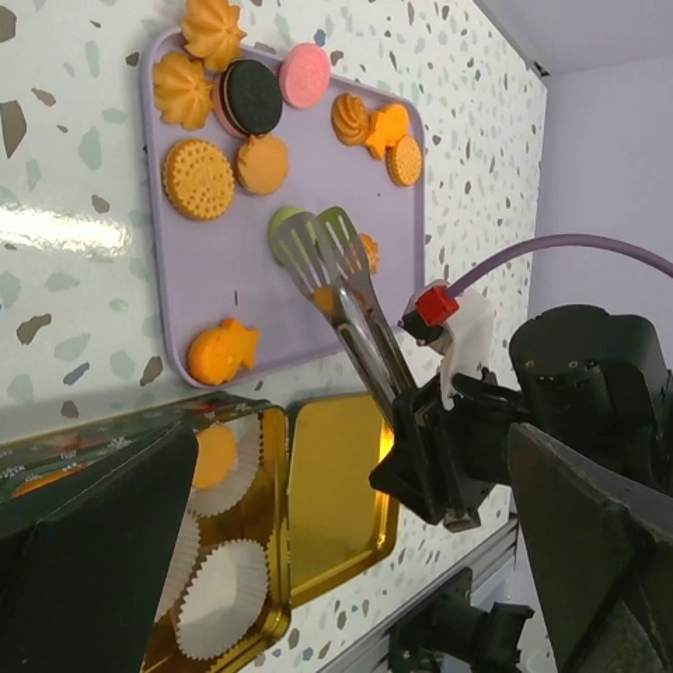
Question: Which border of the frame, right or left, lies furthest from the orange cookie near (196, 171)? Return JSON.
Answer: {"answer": "right"}

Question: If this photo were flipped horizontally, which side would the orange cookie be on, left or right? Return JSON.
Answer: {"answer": "right"}

